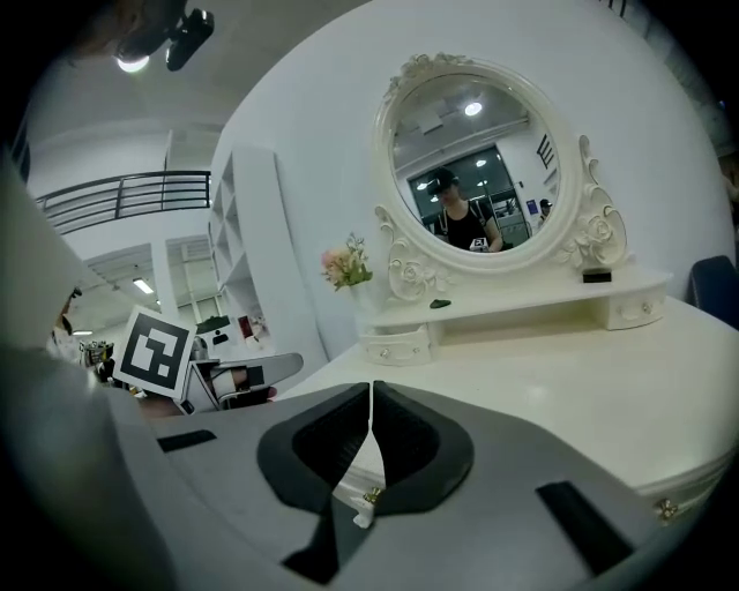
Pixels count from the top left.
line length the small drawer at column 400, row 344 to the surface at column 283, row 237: 785 mm.
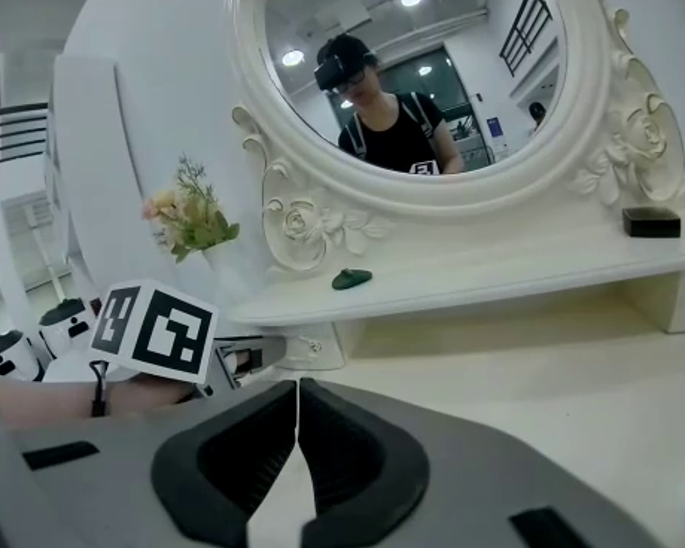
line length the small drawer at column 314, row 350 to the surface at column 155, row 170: 675 mm.
